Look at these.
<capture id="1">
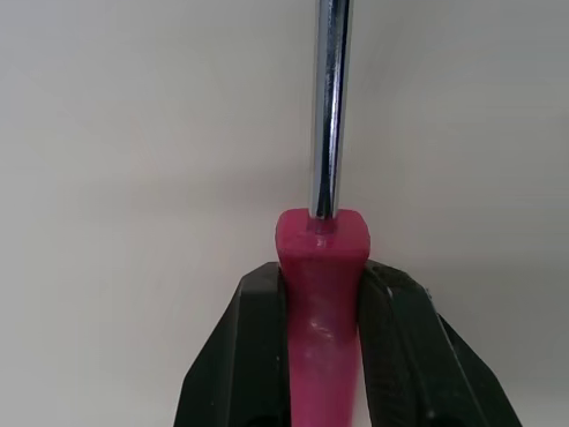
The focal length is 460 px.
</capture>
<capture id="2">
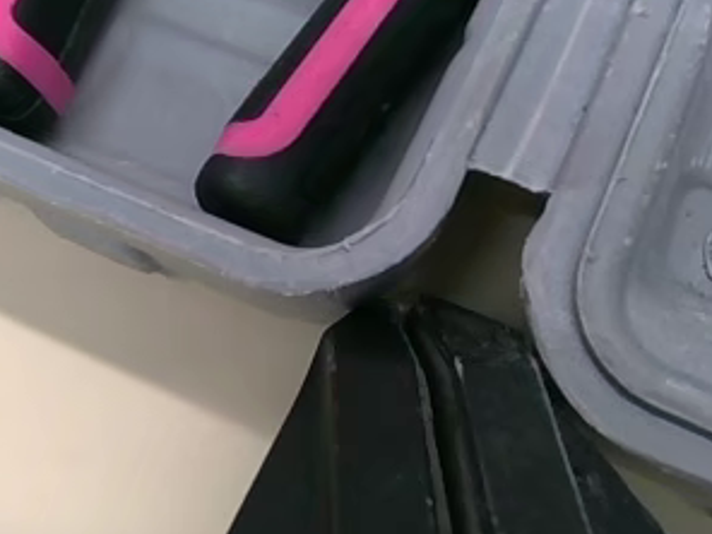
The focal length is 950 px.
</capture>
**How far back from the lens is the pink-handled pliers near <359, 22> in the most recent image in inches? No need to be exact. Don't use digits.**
Four inches

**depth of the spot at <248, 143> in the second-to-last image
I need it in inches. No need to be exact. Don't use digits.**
Four inches

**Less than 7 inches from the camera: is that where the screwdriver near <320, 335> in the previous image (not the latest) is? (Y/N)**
Y

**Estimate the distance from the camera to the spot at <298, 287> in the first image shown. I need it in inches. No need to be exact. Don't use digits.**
Four inches

